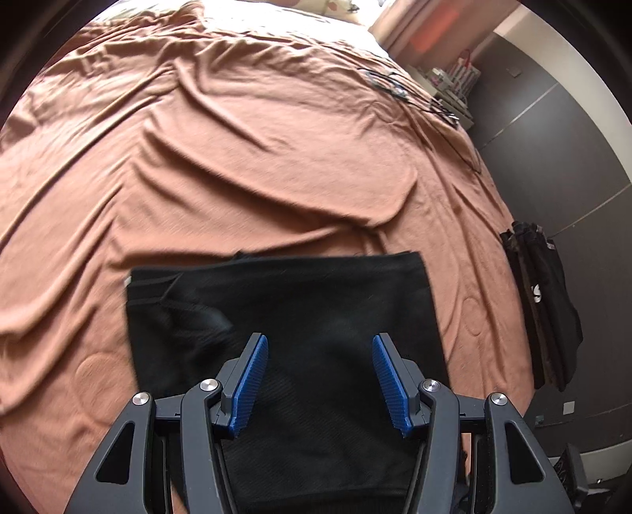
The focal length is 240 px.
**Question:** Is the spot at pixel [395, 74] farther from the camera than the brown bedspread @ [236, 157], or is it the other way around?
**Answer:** The spot at pixel [395, 74]

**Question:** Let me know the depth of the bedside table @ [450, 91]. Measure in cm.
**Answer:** Roughly 96.0 centimetres

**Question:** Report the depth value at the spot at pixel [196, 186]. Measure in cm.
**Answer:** Roughly 18.6 centimetres

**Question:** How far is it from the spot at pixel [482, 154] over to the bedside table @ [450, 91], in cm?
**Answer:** Roughly 44.4 centimetres

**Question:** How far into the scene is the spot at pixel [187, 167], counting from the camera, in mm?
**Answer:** Roughly 189 millimetres

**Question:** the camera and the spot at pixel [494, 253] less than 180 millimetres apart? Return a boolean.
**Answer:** False

